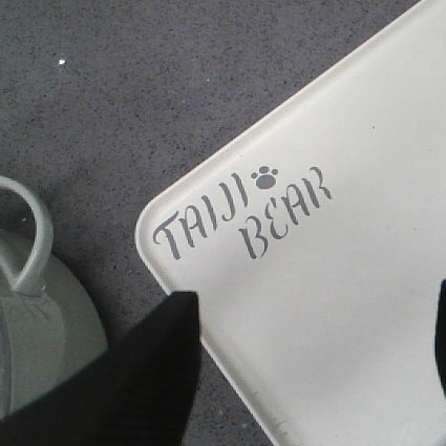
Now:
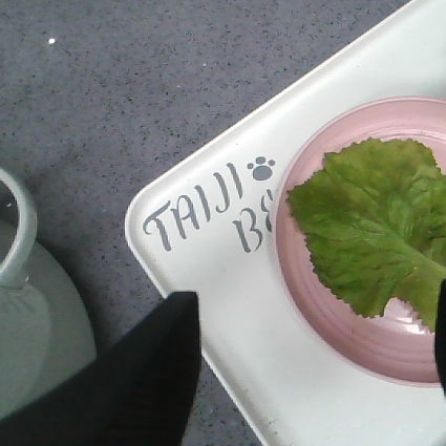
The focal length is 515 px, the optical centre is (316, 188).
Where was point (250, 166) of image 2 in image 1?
[254, 175]
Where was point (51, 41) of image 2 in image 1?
[61, 62]
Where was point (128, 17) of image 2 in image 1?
[134, 37]
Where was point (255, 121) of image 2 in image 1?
[258, 132]
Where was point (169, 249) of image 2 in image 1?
[178, 257]
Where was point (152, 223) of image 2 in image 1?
[161, 233]
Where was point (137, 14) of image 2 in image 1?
[143, 33]
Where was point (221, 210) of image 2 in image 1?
[228, 218]
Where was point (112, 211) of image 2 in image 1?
[123, 223]
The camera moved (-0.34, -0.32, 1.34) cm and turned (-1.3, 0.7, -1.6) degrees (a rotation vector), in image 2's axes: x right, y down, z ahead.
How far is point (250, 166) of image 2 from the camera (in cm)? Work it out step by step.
In image 1: (254, 175)
Lens distortion: small
Without the rotation = (254, 175) rotated by (1.3, -0.7, 1.6) degrees = (248, 161)
Disparity in y = 161 - 166 = -5 px, too small to triangulate
Depth by eye ≈ 39.4 cm
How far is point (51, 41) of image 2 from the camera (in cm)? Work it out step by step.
In image 1: (61, 62)
Lens distortion: small
Without the rotation = (61, 62) rotated by (1.3, -0.7, 1.6) degrees = (55, 41)
Disparity in x = 55 - 51 = 4 px, too small to triangulate
Depth by eye ≈ 43.9 cm
